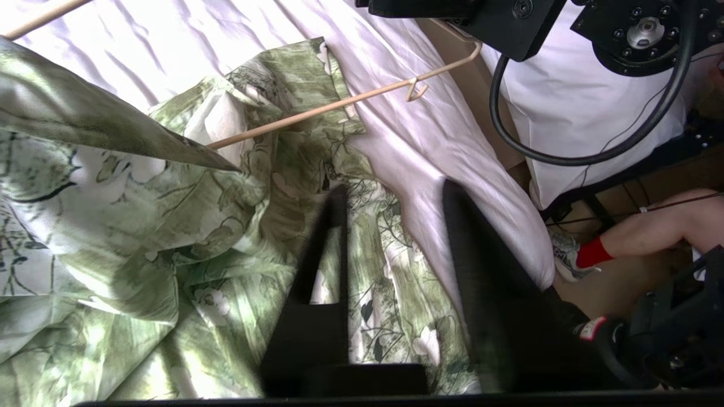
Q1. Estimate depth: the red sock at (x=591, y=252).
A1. 126.7 cm

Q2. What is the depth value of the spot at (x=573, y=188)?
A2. 111.8 cm

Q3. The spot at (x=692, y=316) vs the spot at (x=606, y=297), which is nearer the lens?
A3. the spot at (x=692, y=316)

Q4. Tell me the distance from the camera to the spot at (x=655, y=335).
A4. 35.8 cm

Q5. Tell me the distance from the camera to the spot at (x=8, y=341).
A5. 26.3 cm

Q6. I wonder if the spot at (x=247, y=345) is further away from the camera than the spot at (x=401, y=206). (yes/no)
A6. no

